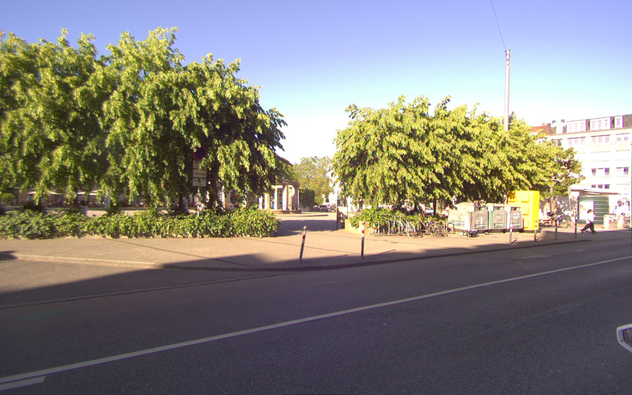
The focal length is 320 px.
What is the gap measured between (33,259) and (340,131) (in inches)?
539

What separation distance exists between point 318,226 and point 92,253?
37.7 ft

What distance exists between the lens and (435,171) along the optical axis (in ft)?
56.8

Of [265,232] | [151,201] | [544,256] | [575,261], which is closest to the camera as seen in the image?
[575,261]

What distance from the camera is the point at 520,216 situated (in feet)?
64.5

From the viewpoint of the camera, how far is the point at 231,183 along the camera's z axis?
13747 mm

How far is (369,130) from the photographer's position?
15.4 m

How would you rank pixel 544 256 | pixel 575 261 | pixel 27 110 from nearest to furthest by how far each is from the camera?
pixel 575 261 < pixel 544 256 < pixel 27 110

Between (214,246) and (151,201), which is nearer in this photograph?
(214,246)

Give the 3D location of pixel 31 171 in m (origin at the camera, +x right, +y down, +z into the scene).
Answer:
(-10.44, -0.98, 11.80)

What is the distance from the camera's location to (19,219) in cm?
1174

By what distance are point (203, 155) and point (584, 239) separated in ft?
58.2

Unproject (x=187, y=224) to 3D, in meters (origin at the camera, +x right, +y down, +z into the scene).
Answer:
(-5.34, 0.98, 13.24)

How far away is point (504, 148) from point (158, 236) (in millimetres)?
19093

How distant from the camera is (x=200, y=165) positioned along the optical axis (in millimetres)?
13640

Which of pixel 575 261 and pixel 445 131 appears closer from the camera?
pixel 575 261

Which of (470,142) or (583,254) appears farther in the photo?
(470,142)

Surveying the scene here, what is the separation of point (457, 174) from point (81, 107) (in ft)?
58.1

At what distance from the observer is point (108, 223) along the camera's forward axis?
12.5 meters

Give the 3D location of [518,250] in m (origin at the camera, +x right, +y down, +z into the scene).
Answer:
(7.23, 1.74, 11.71)

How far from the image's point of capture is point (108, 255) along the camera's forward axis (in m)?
8.66

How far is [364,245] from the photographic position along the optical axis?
11867mm

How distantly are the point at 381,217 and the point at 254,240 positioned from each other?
21.7 feet
